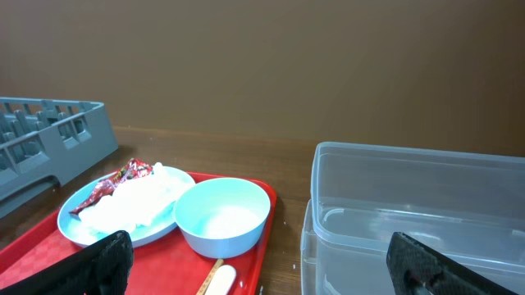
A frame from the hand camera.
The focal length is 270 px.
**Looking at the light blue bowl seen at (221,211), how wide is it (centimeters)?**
It's about 11 centimeters across.

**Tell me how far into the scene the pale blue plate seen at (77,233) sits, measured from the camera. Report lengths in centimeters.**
That's 34 centimeters.

